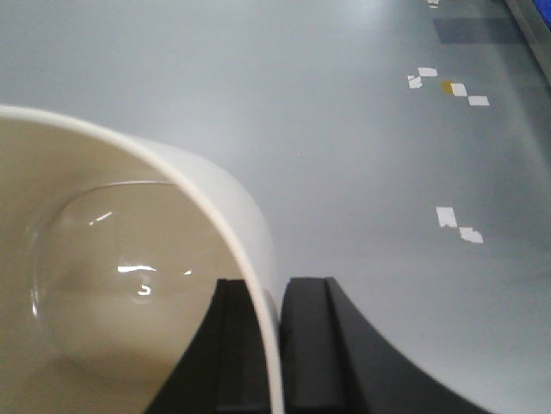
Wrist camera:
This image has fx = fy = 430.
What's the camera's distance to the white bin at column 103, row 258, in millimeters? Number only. 171
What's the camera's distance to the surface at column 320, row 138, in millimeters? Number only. 1382
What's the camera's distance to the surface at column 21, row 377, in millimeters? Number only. 154
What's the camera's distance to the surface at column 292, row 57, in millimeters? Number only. 1430
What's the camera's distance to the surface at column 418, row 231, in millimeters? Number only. 1266
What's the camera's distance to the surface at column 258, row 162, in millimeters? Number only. 1279
